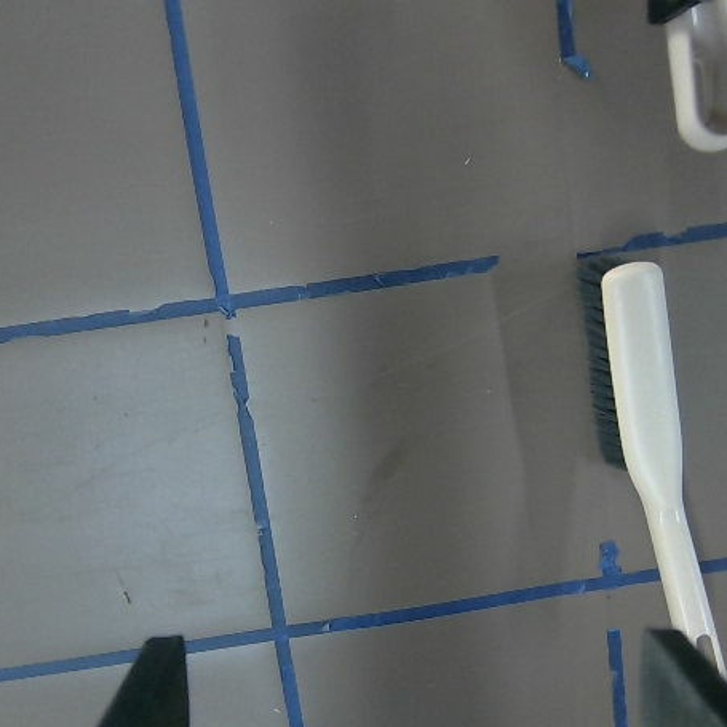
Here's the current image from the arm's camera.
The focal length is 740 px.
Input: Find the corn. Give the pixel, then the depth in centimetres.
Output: I'd need a view that shows the corn, and this one doesn't.
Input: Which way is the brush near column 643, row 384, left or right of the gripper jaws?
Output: Confirmed: right.
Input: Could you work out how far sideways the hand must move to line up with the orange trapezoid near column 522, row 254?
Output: I don't see the orange trapezoid anywhere in the frame.
